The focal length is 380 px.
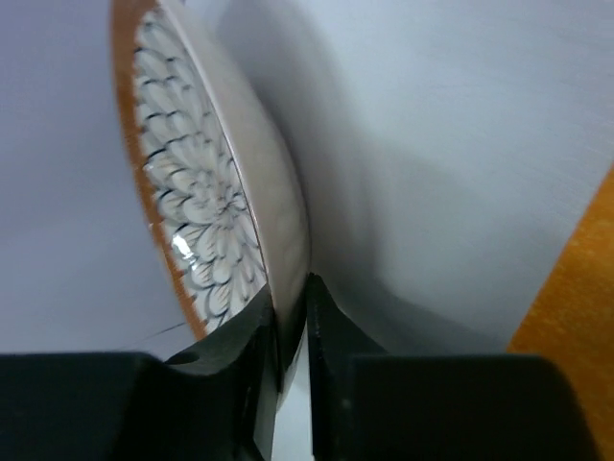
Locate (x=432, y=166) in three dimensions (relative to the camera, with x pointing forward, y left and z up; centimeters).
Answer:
(9.0, -2.9, 1.6)

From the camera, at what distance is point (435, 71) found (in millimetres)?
83

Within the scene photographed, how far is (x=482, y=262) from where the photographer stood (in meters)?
0.084

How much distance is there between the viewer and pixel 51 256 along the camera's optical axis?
332mm

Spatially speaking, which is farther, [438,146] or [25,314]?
[25,314]

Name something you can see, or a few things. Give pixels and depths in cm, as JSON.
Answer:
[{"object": "plate", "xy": [206, 202], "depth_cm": 23.1}]

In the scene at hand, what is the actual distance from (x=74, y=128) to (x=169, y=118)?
0.114 meters

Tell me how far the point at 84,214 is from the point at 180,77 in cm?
19.4

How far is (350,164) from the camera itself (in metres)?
0.120

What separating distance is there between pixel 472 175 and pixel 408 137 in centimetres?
2.1

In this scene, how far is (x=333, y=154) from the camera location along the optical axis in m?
0.128

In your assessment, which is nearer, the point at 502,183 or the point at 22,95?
the point at 502,183

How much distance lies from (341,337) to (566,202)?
0.051 m

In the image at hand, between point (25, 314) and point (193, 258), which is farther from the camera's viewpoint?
point (25, 314)

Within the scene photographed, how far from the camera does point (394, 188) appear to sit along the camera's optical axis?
0.103 m

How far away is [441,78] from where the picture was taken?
0.082 m

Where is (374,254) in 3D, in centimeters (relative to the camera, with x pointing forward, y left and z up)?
(12.0, -2.1, -0.7)

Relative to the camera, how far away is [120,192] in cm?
32.6
